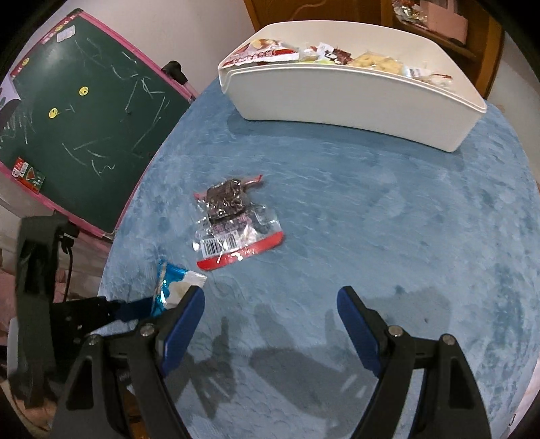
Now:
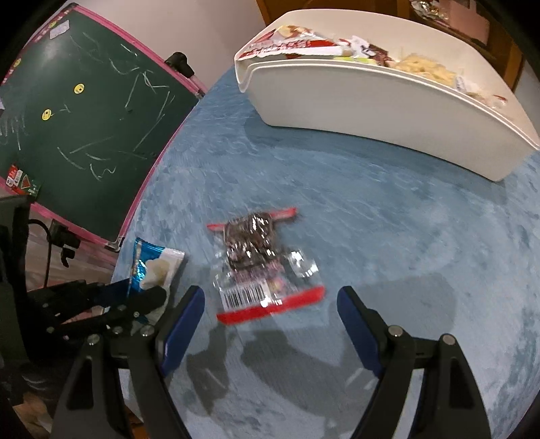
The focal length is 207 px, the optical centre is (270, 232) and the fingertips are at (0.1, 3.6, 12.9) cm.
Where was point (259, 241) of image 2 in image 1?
[232, 198]
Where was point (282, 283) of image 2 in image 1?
[249, 232]
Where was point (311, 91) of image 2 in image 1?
[276, 88]
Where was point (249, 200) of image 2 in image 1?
[227, 174]
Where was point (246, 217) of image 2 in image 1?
[223, 183]
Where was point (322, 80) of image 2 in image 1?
[284, 79]
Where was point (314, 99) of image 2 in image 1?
[279, 95]
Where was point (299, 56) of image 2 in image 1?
[266, 63]
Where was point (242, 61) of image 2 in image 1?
[224, 69]
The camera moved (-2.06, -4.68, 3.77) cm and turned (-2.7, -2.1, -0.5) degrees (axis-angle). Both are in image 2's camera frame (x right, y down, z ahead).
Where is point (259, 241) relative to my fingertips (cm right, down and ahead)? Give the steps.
Match in image 1: (232, 198)
Lens distortion: small
With the camera's turn undone = (232, 198) rotated by (2.7, 2.1, 0.5) degrees = (240, 188)
Shift in y = 188 - 241 = -53 px
Pixels from centre = 188 - 232 = -44 px
Depth = (focal length × move down - pixels from centre × move ahead) / shift = (207 × (-4.68) - (-44) × 3.77) / (-53) = (-968.76 - (-165.88)) / (-53) = -802.88 / (-53) = 15.1 cm
Right of the camera = (x - centre x) × depth / focal length = (259 - 270) × 15.1 / 207 = -0.8 cm
Down from the camera = (y - centre y) × depth / focal length = (241 - 232) × 15.1 / 207 = 0.7 cm
From the fingertips = (right, down, depth) - fingertips = (-0.8, 0.7, 15.1) - (0.1, 3.6, 12.9) = (-0.9, -2.9, 2.2) cm
Between the fingers? no
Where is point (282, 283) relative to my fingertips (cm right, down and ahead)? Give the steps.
Match in image 1: (249, 232)
Lens distortion: small
With the camera's turn undone = (249, 232) rotated by (2.7, 2.1, 0.5) degrees = (257, 222)
Shift in y = 222 - 283 = -61 px
Pixels from centre = 222 - 232 = -10 px
Depth = (focal length × move down - pixels from centre × move ahead) / shift = (207 × (-4.68) - (-10) × 3.77) / (-61) = (-968.76 - (-37.7)) / (-61) = -931.06 / (-61) = 15.3 cm
Right of the camera = (x - centre x) × depth / focal length = (282 - 270) × 15.3 / 207 = 0.9 cm
Down from the camera = (y - centre y) × depth / focal length = (283 - 232) × 15.3 / 207 = 3.8 cm
From the fingertips = (right, down, depth) - fingertips = (0.9, 3.8, 15.3) - (0.1, 3.6, 12.9) = (0.8, 0.2, 2.4) cm
Between the fingers? no
